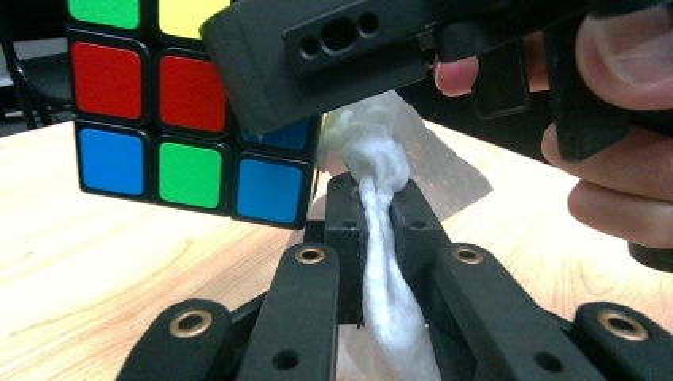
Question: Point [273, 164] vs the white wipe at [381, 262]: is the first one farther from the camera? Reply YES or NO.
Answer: YES

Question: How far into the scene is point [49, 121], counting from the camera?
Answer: 0.860 m

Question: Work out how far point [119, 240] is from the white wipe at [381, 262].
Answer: 0.216 m

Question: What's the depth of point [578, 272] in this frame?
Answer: 0.236 m

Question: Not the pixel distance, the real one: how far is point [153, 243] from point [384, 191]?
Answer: 0.195 m

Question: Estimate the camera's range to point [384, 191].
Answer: 0.094 m

